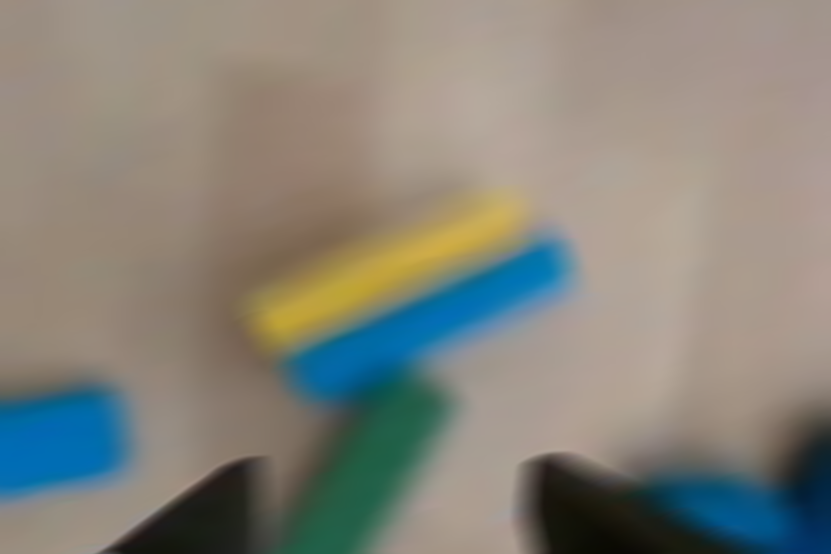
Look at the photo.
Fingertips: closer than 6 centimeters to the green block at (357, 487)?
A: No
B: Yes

A

